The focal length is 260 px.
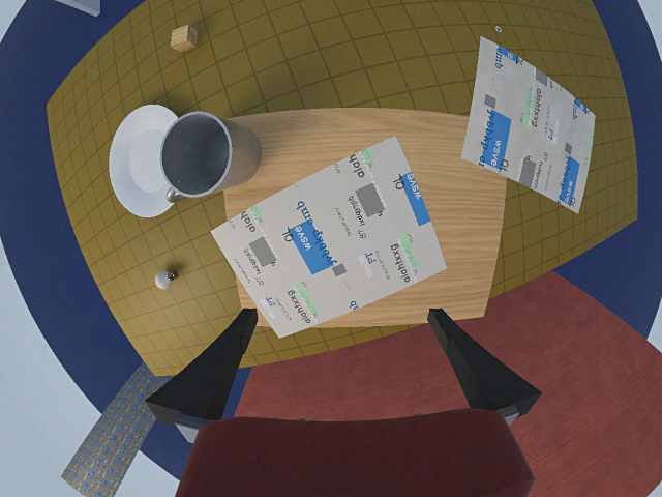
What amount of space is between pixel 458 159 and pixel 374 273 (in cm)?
20.6

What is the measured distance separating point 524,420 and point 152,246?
85.7 centimetres

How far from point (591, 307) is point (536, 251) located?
1.880 ft

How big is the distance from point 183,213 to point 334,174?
237 millimetres

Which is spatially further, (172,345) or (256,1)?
(172,345)

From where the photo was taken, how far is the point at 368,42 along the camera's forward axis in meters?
0.270

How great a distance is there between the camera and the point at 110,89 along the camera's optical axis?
0.913 feet

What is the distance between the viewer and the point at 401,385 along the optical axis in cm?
66.0

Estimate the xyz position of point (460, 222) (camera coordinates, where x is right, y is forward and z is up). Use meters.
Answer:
(0.191, 0.347, 0.039)

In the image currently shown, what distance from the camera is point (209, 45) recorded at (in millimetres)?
268

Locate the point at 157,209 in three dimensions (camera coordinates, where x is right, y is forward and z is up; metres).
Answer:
(-0.265, 0.332, 0.059)

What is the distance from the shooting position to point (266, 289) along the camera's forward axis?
388 mm

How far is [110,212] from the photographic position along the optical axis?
1.156 feet

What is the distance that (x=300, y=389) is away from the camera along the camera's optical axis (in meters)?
0.774

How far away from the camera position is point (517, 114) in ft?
0.944

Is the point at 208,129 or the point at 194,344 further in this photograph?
the point at 194,344
